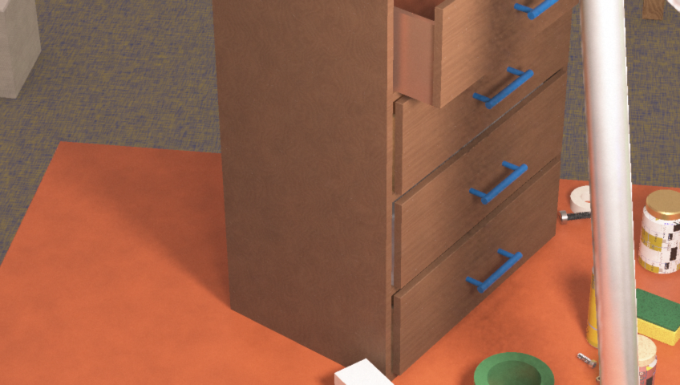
what's the real distance the sponge @ (657, 317) to the spot at pixel (406, 39)
Give it in metres. No need to be exact. Leave out the unit.

0.7

Can you tell how far the bolt @ (572, 216) is from the camera (metres)? No need to be exact. Leave out the unit.

2.9

How do the jar @ (661, 233) and the spot at pixel (358, 103) compare, which is closer to the camera?

spot at pixel (358, 103)

The jar @ (661, 233) from the spot at pixel (499, 54), distance (metres)? No need to be exact. Leave out the unit.

0.5

At what distance from the camera does the sponge @ (657, 317) appear (metres)? No need to be exact. Leave out the unit.

2.7

Estimate the camera's range to the spot at pixel (82, 176). Give it in metres. No need to be exact. Leave out the unit.

3.0

Verify: the spot at pixel (406, 39) has smaller depth from the camera than the spot at pixel (214, 58). Return a boolean.

true

If you stretched a string from the spot at pixel (214, 58) straight to the bolt @ (572, 216), how long would it be (metres)? No need to be exact. Leave out the unit.

2.2

